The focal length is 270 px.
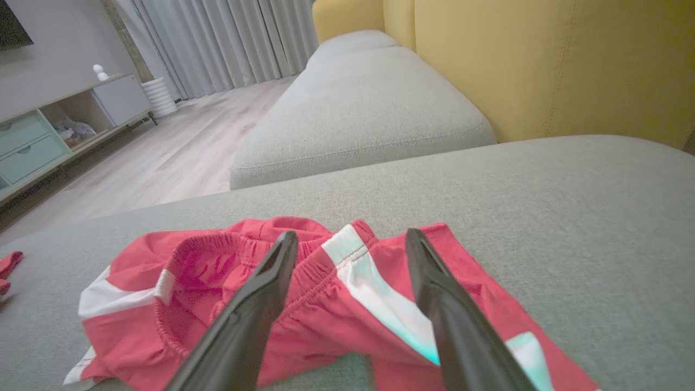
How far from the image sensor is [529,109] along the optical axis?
46.6cm

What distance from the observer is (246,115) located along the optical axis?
2.172 metres

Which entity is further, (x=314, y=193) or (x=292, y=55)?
(x=292, y=55)

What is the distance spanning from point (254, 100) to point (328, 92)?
214.7 centimetres

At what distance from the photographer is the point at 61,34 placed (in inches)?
79.57

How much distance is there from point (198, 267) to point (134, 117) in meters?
2.889

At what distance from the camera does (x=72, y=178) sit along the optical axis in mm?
1840

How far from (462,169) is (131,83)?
3.047 metres

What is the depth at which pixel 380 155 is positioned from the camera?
1.652 ft

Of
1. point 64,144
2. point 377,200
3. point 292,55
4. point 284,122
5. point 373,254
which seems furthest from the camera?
point 292,55

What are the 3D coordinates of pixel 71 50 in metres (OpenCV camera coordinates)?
(-2.324, -1.403, 2.100)

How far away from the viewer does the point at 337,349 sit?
0.488 ft

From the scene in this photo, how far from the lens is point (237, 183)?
0.548 metres

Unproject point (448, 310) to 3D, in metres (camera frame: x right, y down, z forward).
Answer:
(0.028, 0.026, 0.074)

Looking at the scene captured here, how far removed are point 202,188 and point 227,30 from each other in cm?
266.7

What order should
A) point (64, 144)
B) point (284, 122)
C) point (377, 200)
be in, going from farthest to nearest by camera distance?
point (64, 144) → point (284, 122) → point (377, 200)

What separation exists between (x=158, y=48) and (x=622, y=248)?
424.4 cm

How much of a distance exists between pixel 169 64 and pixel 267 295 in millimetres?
4167

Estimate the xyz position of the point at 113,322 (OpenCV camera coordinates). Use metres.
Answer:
(-0.158, 0.071, 0.175)

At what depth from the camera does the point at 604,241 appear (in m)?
0.191

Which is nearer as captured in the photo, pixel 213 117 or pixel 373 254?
pixel 373 254

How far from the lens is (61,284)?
26.9 centimetres

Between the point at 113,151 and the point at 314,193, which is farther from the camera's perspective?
the point at 113,151
